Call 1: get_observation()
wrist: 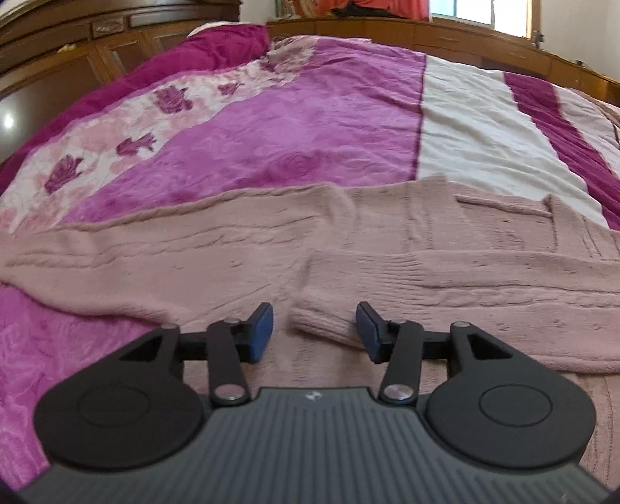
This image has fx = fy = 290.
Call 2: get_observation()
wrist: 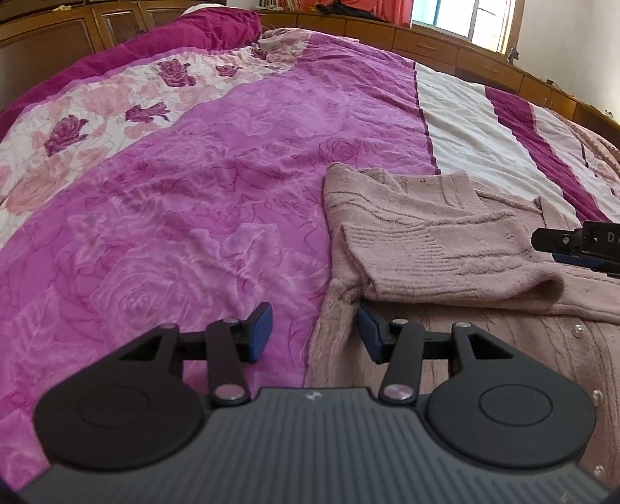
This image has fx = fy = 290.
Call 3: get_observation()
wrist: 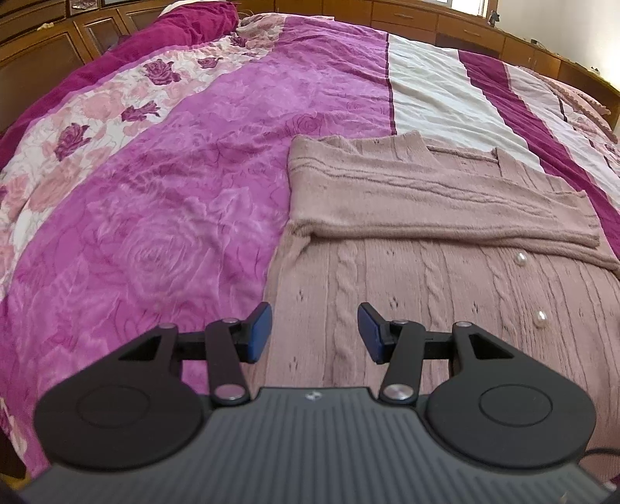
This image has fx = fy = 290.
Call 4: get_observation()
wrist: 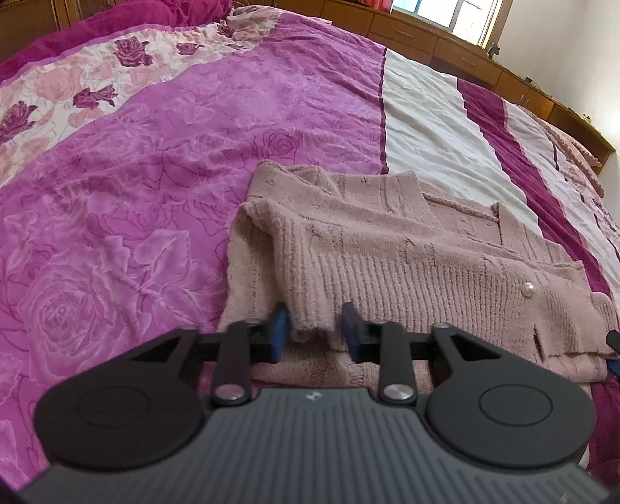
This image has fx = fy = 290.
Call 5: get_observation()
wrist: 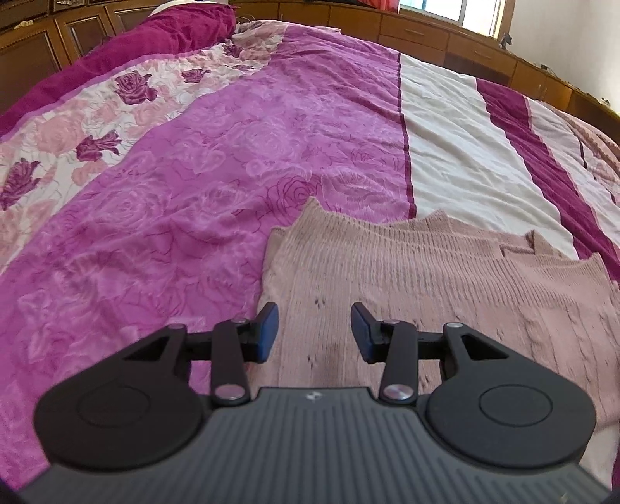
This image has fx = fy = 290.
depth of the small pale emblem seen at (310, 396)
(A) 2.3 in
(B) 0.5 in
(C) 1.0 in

(A)

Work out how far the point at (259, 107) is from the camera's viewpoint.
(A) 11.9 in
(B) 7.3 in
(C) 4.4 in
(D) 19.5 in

(D)

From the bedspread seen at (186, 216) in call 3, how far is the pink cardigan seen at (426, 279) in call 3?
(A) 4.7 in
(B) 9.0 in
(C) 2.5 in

(B)

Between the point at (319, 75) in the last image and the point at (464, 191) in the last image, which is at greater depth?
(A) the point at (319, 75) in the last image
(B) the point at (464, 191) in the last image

(A)

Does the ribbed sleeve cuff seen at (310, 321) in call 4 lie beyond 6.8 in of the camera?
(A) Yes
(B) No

(B)

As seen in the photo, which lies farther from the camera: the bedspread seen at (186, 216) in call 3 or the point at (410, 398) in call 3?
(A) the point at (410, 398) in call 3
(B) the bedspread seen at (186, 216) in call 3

(B)

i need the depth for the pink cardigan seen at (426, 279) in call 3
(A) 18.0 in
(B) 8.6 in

(B)

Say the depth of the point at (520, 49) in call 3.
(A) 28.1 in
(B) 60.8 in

(B)

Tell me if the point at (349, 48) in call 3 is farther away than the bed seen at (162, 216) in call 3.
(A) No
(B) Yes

(B)

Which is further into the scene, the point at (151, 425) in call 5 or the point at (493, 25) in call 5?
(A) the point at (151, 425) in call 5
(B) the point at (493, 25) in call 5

(B)

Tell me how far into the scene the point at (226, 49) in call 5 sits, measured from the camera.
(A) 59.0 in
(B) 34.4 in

(B)

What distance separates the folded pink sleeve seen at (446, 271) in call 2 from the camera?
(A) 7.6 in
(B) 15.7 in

(A)

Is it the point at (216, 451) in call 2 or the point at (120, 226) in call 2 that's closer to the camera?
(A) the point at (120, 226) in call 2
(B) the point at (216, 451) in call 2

(B)

